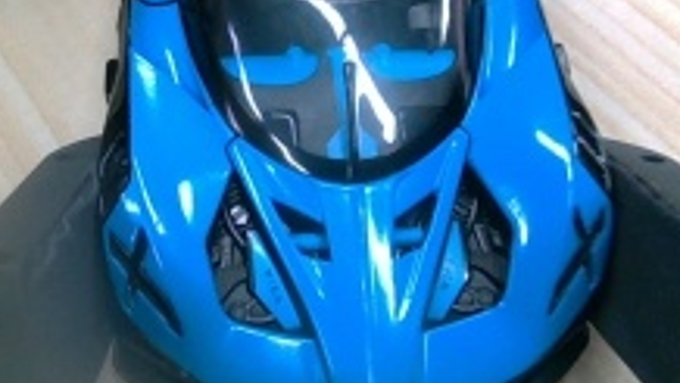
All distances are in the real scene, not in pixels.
(1) What is the Euclidean distance between the spot at pixel [478, 322] and the spot at pixel [157, 144]? Use a full sentence.
Solution: A string stretched from the spot at pixel [478, 322] to the spot at pixel [157, 144] would measure 4.0 cm.
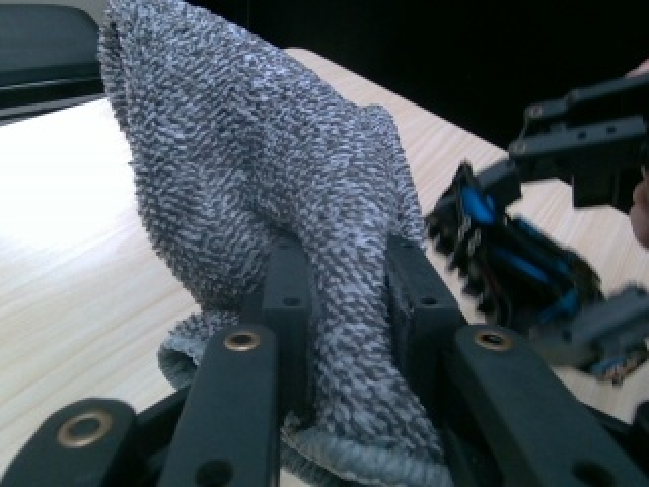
(2) What is the Euclidean distance between the spot at pixel [540, 295] and the spot at pixel [124, 260]? Use a full sentence.
Solution: A string stretched from the spot at pixel [540, 295] to the spot at pixel [124, 260] would measure 23.9 cm.
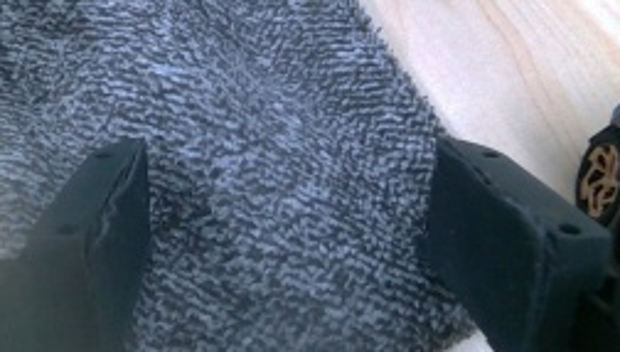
(3) What is the Euclidean distance between the spot at pixel [50, 40] and the spot at pixel [242, 33]? Use a full sentence.
Solution: A string stretched from the spot at pixel [50, 40] to the spot at pixel [242, 33] would measure 4.0 cm.
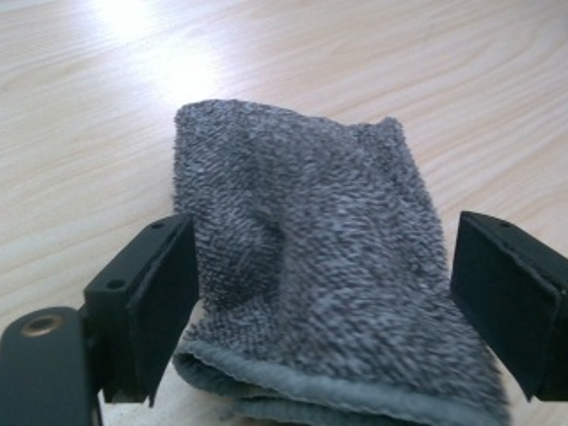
(4) What is the Euclidean distance between the spot at pixel [222, 279] and the spot at pixel [473, 183]? Use a full sentence.
Solution: A string stretched from the spot at pixel [222, 279] to the spot at pixel [473, 183] would measure 14.0 cm.
